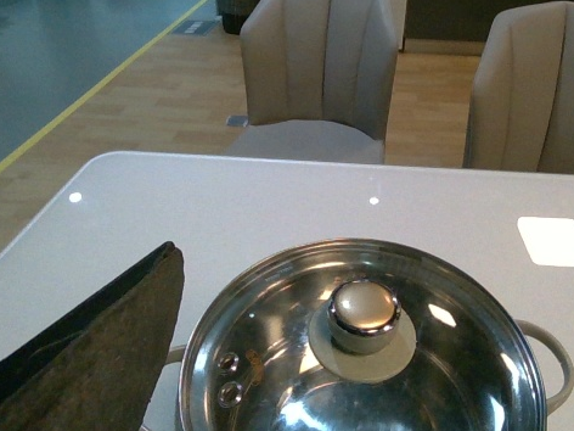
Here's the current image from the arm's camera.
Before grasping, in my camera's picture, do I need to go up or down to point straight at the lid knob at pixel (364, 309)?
down
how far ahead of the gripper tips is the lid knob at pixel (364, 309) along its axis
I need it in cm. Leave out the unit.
13.6
